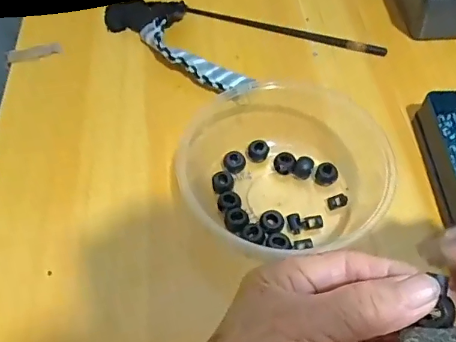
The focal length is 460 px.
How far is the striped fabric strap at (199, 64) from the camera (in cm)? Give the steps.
Edge pixels: (144, 26), (242, 91)
Real size: about 11.0 cm
Apparent size = sqrt((242 - 144)^2 + (91 - 26)^2) = 118 px
Depth = focal length * real size / apparent size = 460 * 11.0 / 118 = 42.9 cm
